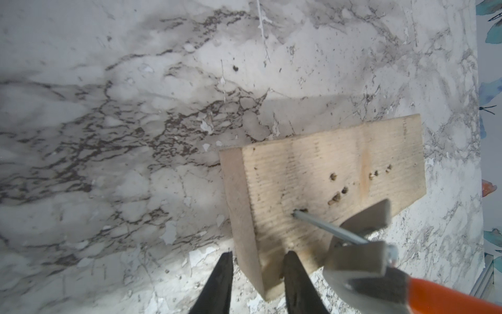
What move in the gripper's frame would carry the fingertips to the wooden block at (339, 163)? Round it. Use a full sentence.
The fingertips will meet the wooden block at (339, 163) after a gripper-frame move of 5 cm right, 4 cm up and 4 cm forward.
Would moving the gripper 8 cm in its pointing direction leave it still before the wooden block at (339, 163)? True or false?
False.
